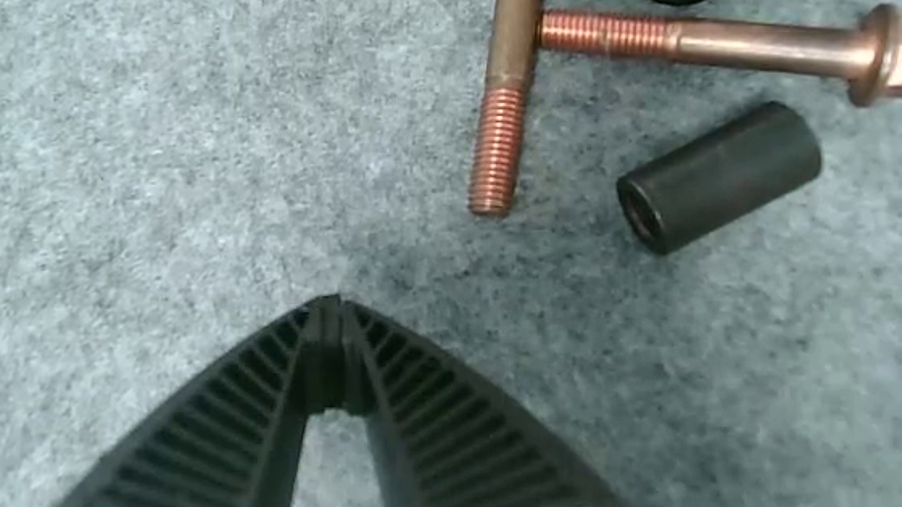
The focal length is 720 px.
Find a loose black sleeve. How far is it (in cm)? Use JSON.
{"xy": [720, 176], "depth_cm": 13.8}
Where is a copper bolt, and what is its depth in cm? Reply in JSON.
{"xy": [508, 47], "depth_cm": 15.9}
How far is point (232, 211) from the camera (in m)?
0.170
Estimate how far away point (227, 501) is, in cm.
8.3
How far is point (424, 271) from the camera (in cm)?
15.9
